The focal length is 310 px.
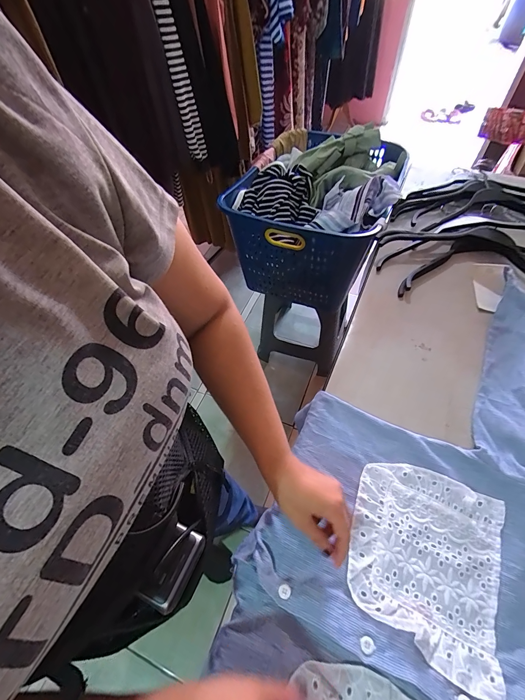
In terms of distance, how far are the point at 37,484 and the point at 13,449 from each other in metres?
0.02

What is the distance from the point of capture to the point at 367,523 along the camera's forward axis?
1.343 ft

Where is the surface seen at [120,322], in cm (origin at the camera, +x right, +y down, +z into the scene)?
(-8.4, -1.6, 18.5)

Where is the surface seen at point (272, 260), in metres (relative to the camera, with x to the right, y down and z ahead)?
(0.026, -0.244, 0.851)

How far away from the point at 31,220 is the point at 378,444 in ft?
1.54

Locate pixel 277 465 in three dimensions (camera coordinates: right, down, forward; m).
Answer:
(0.017, 0.132, 0.358)

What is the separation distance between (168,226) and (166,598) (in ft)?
0.93

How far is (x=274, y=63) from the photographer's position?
3.467ft

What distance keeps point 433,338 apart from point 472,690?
457 mm

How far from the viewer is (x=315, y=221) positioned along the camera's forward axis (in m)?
0.83

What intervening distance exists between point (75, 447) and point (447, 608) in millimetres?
443

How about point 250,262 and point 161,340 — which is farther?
point 250,262

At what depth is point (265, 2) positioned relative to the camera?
0.87m

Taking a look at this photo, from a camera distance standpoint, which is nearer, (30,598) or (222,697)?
(30,598)

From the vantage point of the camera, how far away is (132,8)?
0.68 metres

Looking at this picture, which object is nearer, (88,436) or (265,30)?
(88,436)

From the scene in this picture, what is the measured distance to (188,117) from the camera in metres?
0.87

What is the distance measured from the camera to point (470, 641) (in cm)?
34.2

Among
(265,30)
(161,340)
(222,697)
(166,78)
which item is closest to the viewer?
(161,340)

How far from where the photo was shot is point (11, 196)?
145 millimetres

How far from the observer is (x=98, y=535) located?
6.71 inches

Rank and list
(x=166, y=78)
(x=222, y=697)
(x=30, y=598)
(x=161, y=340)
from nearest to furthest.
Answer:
(x=30, y=598)
(x=161, y=340)
(x=222, y=697)
(x=166, y=78)

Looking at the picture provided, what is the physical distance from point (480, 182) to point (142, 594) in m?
0.98
